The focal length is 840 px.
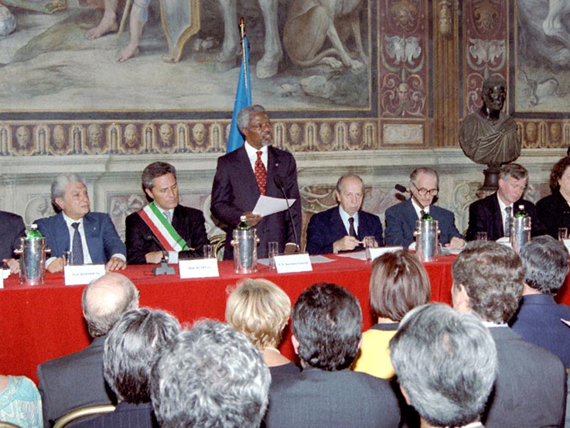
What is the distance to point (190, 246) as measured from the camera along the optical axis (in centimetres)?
556

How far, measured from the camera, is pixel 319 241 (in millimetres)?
5891

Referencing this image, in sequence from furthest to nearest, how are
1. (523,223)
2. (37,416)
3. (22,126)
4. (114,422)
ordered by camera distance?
(22,126) > (523,223) > (37,416) > (114,422)

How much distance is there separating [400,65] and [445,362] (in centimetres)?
671

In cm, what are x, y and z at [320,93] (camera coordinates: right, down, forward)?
(34, -116, 802)

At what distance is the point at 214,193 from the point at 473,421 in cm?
397

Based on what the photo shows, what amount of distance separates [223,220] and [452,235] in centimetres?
165

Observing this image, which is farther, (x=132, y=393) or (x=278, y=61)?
(x=278, y=61)

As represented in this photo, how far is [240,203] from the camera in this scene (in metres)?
5.72

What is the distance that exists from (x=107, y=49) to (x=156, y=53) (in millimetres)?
425

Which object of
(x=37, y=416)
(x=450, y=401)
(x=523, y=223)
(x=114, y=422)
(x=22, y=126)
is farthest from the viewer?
(x=22, y=126)

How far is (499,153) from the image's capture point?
757 cm

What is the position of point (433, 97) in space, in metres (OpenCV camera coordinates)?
(1.52, -1.19, 8.42)

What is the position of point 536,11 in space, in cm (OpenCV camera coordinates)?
(268, -216, 868)

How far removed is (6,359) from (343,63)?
4.89 meters

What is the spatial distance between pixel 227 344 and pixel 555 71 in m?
7.78

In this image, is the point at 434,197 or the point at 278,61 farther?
the point at 278,61

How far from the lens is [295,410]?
2396mm

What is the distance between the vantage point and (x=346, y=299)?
2.60 metres

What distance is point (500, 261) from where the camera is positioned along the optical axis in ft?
9.78

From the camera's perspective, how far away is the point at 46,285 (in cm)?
414

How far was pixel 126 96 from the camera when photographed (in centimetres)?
745

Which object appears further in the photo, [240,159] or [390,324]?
[240,159]
